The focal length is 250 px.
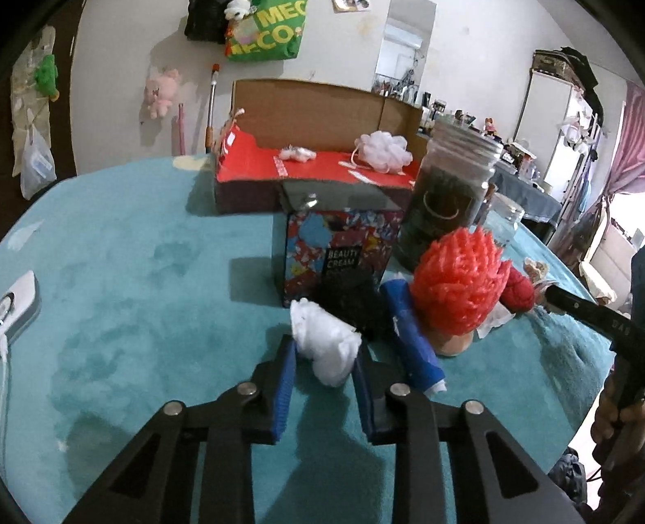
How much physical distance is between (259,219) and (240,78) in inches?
46.43

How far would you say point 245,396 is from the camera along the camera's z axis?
0.070 metres

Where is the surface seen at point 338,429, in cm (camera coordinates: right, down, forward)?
(0.7, 7.9, 9.9)

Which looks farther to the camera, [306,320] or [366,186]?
[366,186]

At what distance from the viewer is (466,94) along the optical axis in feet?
3.883

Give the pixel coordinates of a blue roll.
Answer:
(412, 335)

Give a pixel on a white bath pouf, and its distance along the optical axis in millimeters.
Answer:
(383, 147), 403 millimeters

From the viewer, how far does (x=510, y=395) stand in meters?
0.118

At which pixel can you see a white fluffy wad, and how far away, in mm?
(326, 343), 110 mm

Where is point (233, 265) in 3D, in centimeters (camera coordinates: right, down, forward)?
(-6.5, 0.2, 17.6)

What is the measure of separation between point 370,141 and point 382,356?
38.5 centimetres

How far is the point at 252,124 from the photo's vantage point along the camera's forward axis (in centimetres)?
39.3

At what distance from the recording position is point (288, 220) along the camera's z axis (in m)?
0.117

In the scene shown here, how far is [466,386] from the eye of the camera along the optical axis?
0.406 ft

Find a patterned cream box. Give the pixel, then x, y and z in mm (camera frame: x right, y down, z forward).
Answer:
(338, 249), at (9, -7, 138)

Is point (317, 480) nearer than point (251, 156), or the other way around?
point (317, 480)

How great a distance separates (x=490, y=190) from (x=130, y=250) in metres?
0.432

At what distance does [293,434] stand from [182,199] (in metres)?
0.257

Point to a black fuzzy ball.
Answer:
(351, 302)

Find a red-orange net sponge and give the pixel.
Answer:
(461, 282)

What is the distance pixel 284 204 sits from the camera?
0.123 metres

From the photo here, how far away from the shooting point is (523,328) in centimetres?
17.1

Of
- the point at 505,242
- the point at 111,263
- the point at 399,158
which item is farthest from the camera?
the point at 399,158
